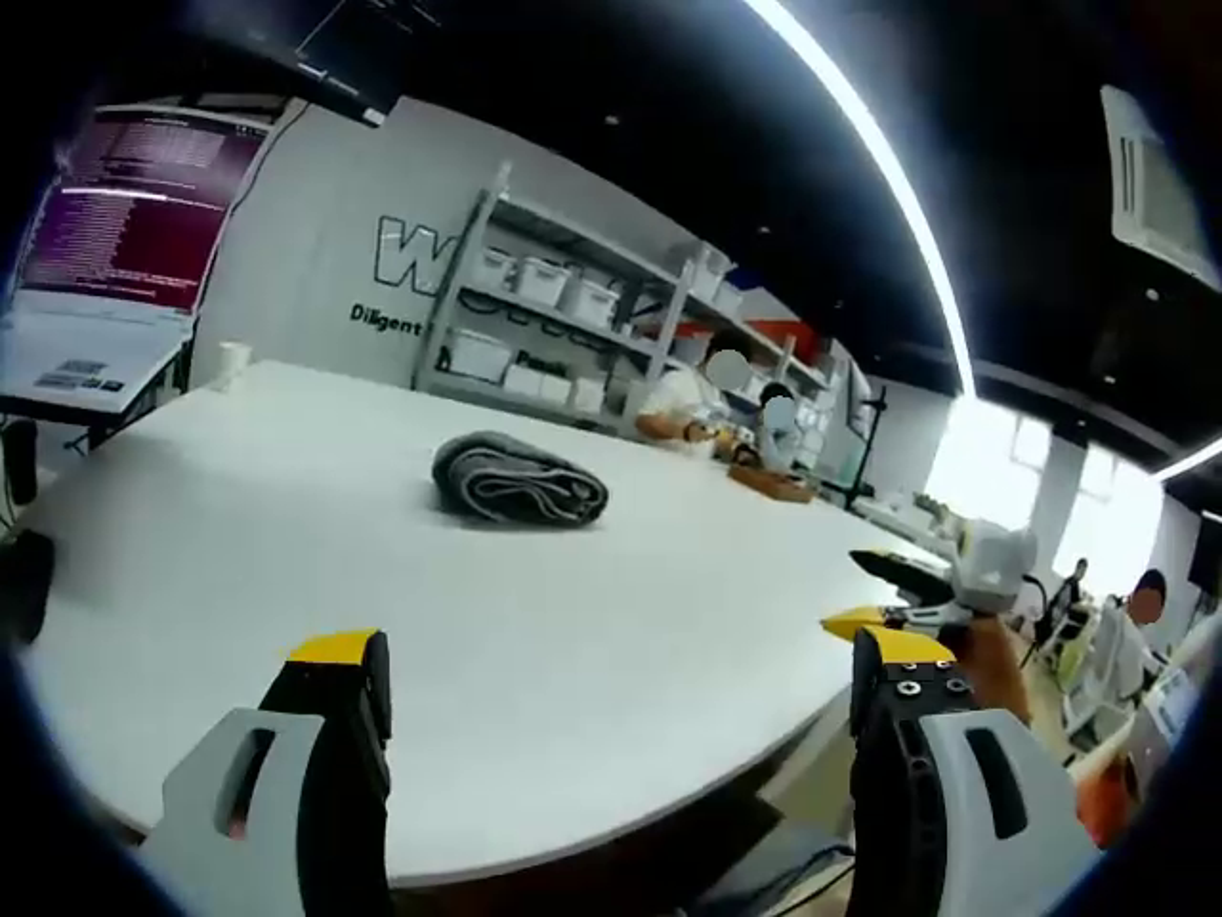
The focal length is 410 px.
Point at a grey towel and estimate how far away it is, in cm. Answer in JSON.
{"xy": [489, 476], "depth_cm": 43.3}
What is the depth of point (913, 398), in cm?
487.1
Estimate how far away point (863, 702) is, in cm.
8.2
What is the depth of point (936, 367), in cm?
417.6
